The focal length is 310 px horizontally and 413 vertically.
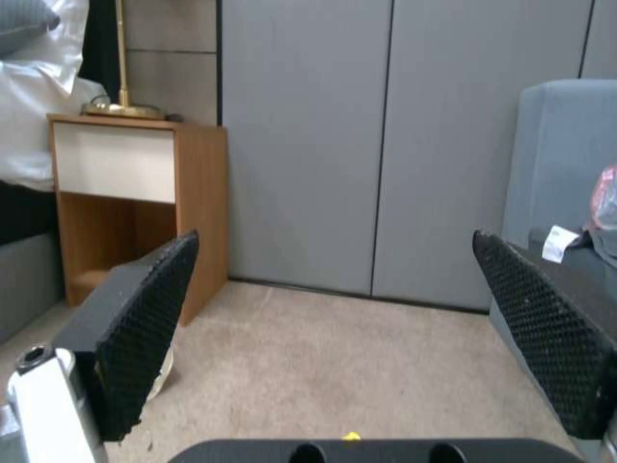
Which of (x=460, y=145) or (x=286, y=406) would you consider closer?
(x=286, y=406)

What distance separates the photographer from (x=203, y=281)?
104.2cm

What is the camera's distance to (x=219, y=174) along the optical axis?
1.118m

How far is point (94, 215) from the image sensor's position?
1043 millimetres

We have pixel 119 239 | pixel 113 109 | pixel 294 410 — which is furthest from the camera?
pixel 119 239

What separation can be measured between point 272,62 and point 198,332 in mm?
705

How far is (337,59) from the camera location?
1027 mm

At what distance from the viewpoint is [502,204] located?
1.019 m

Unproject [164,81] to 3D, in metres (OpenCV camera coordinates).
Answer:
(-0.526, -0.411, 1.144)

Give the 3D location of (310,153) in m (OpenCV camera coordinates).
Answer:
(0.012, -0.205, 1.111)

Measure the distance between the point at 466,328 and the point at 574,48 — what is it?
702 millimetres

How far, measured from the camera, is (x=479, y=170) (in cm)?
101.4

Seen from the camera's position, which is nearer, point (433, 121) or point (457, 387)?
point (457, 387)

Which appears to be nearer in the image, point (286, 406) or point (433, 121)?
point (286, 406)

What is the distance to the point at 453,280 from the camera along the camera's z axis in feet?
3.649

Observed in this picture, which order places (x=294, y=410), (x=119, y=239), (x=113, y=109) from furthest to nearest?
1. (x=119, y=239)
2. (x=113, y=109)
3. (x=294, y=410)

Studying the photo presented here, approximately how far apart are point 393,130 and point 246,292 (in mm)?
678

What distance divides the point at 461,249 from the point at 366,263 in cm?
33.1

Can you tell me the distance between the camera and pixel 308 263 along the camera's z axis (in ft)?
3.941

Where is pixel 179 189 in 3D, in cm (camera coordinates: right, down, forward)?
(-35.8, -8.6, 87.3)

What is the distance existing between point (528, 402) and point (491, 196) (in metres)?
0.490

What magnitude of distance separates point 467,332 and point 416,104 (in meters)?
0.583

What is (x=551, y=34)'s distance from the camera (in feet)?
2.941
